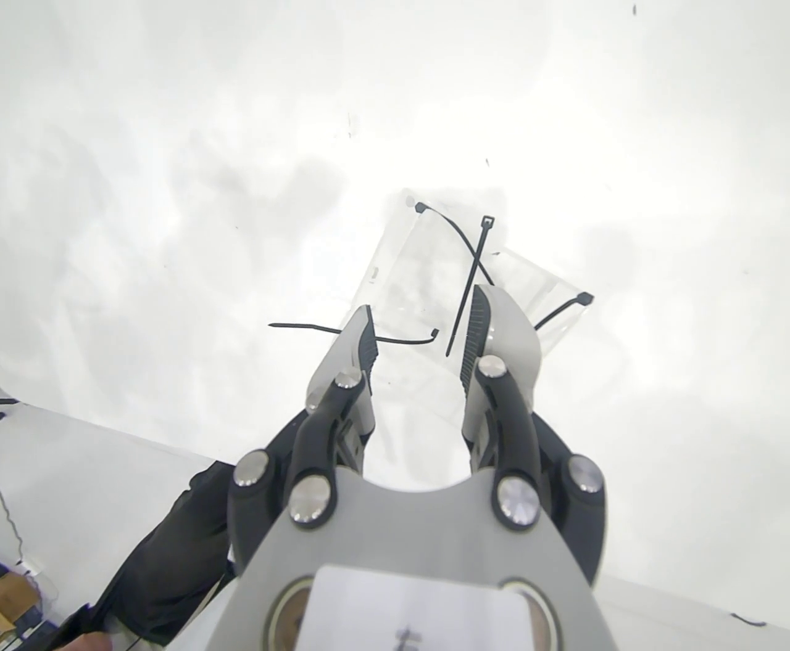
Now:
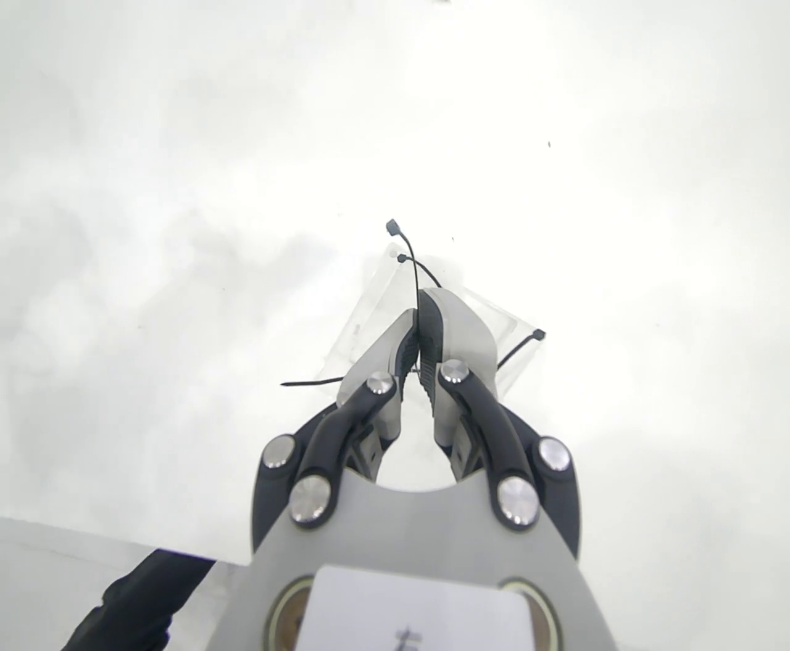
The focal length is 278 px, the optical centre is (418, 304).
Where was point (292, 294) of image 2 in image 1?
[307, 234]
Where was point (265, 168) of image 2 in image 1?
[264, 76]
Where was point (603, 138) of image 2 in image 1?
[720, 7]
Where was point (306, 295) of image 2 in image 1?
[321, 235]
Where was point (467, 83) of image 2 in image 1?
out of view
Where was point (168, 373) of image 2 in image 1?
[198, 312]
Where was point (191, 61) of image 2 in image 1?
out of view
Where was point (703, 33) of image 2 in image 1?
out of view
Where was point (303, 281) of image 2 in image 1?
[317, 219]
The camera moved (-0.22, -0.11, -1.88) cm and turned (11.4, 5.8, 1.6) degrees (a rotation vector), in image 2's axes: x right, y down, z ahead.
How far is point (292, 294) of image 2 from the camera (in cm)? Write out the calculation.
In image 1: (307, 234)
Lens distortion: small
Corrected for the turn = (307, 234) rotated by (-11.4, -5.8, -1.6) degrees = (275, 292)
Shift in x = 275 − 292 = -17 px
Pixels from centre = 275 − 418 = -143 px
Depth = (focal length × move right − pixels from centre × move ahead) ÷ shift = (278 × (-0.22) − (-143) × (-1.88)) ÷ (-17) = (-61.16 − 268.84) ÷ (-17) = -330 ÷ (-17) = 19.4 cm
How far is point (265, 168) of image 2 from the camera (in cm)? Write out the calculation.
In image 1: (264, 76)
Lens distortion: small
Corrected for the turn = (264, 76) rotated by (-11.4, -5.8, -1.6) degrees = (243, 151)
Shift in x = 243 − 265 = -22 px
Pixels from centre = 243 − 418 = -175 px
Depth = (focal length × move right − pixels from centre × move ahead) ÷ shift = (278 × (-0.22) − (-175) × (-1.88)) ÷ (-22) = (-61.16 − 329) ÷ (-22) = -390.16 ÷ (-22) = 17.7 cm
